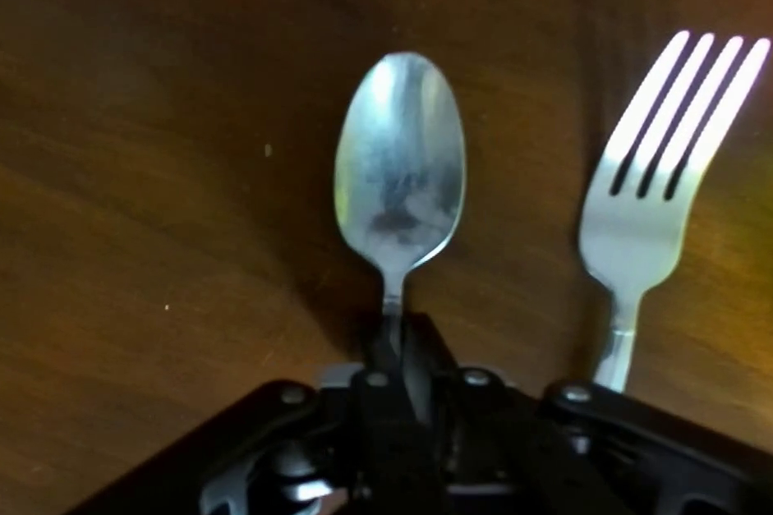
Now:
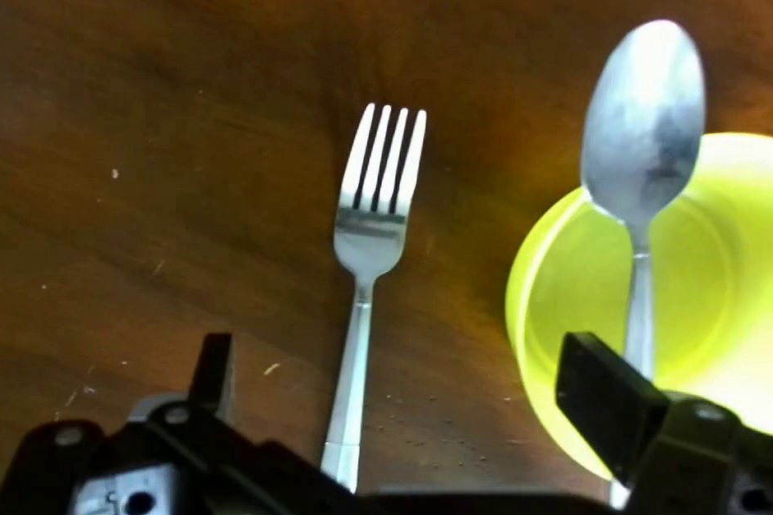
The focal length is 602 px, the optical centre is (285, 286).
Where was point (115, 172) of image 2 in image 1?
[268, 149]
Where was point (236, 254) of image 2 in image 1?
[435, 260]
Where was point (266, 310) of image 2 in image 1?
[473, 338]
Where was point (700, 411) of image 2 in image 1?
on the gripper
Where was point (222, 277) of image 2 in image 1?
[412, 292]
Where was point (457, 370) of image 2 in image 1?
[741, 420]
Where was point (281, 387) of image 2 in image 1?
hidden
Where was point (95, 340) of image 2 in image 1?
[235, 378]
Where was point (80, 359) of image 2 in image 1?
[214, 403]
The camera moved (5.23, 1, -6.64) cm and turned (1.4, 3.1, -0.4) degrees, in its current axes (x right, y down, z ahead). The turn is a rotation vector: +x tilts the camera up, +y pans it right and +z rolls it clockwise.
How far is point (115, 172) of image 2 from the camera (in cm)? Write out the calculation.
In image 1: (268, 149)
Lens distortion: small
With the camera's turn undone = (268, 149) rotated by (-1.4, -3.1, 0.4) degrees = (236, 164)
Parallax in x = 236 - 115 = 121 px
Pixels from centre = 236 - 285 = -49 px
Depth = (focal length * move right - pixels from centre * move ahead) / parallax = (602 * 5.23 - (-49) * (-6.64)) / 121 = (3148.46 - 325.36) / 121 = 2823.1 / 121 = 23.3 cm
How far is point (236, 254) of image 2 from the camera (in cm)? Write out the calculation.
In image 1: (435, 260)
Lens distortion: small
With the camera's turn undone = (435, 260) rotated by (-1.4, -3.1, 0.4) degrees = (401, 276)
Parallax in x = 401 - 236 = 165 px
Pixels from centre = 401 - 285 = 116 px
Depth = (focal length * move right - pixels from centre * move ahead) / parallax = (602 * 5.23 - 116 * (-6.64)) / 165 = (3148.46 - (-770.24)) / 165 = 3918.7 / 165 = 23.7 cm
